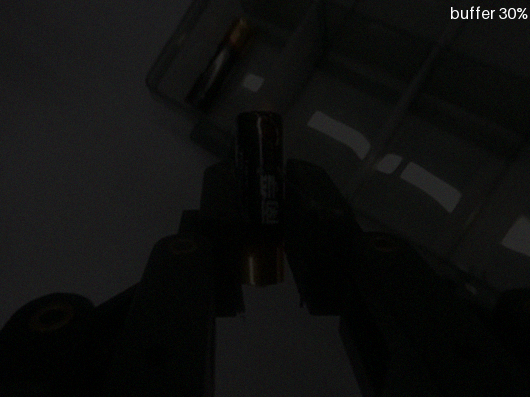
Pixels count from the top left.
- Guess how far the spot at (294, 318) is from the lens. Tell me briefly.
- The camera is 16.8 cm from the spot at (294, 318).
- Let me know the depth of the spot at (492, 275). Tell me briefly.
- 15.3 cm or so.
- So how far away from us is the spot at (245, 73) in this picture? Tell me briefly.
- Depth: 18.6 cm.
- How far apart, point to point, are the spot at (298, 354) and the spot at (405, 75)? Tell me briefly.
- 13.2 cm or so.
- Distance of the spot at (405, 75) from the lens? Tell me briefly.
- Its depth is about 15.9 cm.
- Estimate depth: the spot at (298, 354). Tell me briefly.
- Somewhere near 16.5 cm.
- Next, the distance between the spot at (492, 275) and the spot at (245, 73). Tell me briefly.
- Close to 14.4 cm.
